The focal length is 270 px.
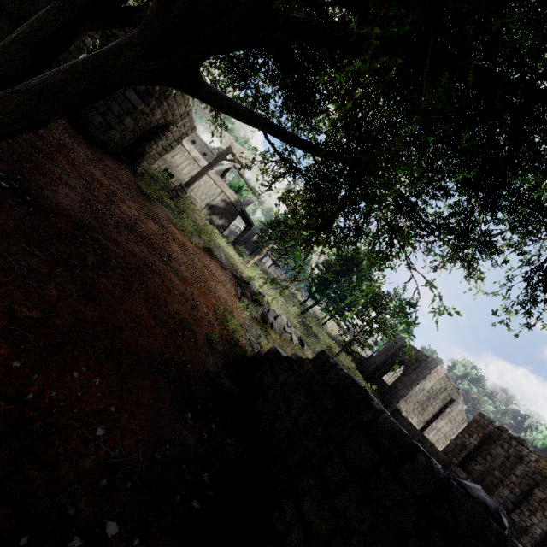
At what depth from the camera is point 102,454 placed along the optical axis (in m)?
3.16

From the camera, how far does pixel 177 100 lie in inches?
498

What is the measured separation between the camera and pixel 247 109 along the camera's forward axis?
3.48m

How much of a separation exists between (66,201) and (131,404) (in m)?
5.05

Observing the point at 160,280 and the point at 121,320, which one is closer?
the point at 121,320

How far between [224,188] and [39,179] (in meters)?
22.7

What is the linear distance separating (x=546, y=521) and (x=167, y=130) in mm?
29452

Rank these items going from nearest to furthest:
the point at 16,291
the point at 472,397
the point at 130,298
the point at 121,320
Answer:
the point at 16,291 → the point at 121,320 → the point at 130,298 → the point at 472,397

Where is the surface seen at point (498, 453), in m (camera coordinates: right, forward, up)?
(15.47, 18.78, -12.35)

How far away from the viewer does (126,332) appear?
4695mm

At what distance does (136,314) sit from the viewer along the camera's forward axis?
522 cm

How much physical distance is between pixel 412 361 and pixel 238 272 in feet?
71.4

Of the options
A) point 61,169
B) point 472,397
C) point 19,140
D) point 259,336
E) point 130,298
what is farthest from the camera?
point 472,397

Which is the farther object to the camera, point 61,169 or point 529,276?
point 61,169

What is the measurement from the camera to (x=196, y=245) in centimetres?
1181

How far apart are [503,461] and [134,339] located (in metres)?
25.1

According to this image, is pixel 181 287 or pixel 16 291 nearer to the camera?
pixel 16 291

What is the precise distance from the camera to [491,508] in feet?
9.17

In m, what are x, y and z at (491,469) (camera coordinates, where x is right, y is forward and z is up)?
(14.68, 18.39, -13.19)

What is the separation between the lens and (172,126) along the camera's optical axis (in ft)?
46.9

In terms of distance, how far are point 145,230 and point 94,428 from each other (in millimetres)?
6966

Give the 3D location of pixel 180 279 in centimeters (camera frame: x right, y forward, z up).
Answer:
(-276, 815, -17)

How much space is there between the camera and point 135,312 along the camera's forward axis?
206 inches
